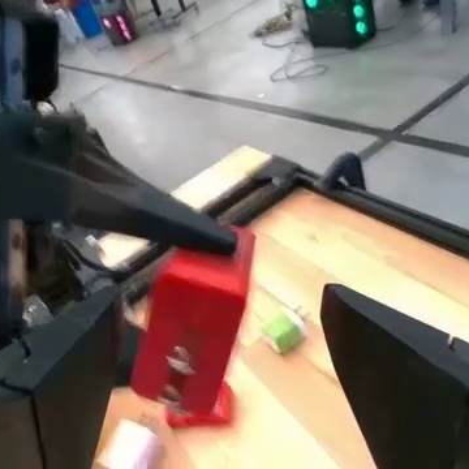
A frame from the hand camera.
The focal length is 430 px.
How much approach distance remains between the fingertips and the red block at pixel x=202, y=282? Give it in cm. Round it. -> About 1 cm.
